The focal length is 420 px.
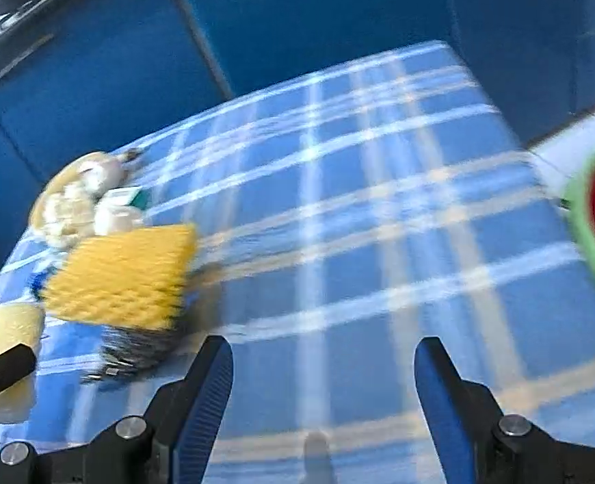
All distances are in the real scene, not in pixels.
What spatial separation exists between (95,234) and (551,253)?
0.948ft

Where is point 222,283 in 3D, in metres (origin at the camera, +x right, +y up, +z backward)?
(-0.047, -0.026, -0.261)

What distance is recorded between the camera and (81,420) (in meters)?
0.222

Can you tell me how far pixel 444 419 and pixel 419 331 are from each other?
0.105 m

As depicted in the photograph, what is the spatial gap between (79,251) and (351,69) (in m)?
0.334

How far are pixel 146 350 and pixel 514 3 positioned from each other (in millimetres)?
957

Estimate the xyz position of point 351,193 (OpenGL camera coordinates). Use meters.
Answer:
(0.035, 0.032, -0.274)

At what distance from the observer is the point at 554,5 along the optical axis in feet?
2.461

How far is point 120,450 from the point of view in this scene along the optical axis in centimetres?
7.0

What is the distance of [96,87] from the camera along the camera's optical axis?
61.9 centimetres

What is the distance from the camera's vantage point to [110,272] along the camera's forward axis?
209 millimetres

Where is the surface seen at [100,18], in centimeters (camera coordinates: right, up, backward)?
(-32.4, 35.5, -55.3)

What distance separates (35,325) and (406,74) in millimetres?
375

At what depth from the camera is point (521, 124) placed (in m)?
0.939

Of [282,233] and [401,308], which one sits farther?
[282,233]

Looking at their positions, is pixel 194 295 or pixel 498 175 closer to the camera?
pixel 498 175

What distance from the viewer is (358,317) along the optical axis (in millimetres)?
206

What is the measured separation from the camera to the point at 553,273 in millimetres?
177

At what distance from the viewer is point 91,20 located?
1.804 ft

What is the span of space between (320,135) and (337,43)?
45.1cm

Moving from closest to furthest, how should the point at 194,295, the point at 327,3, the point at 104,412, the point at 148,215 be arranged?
the point at 104,412, the point at 194,295, the point at 148,215, the point at 327,3

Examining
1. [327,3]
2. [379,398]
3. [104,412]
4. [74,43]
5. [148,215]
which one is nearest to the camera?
[379,398]

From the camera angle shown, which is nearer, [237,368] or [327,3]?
[237,368]
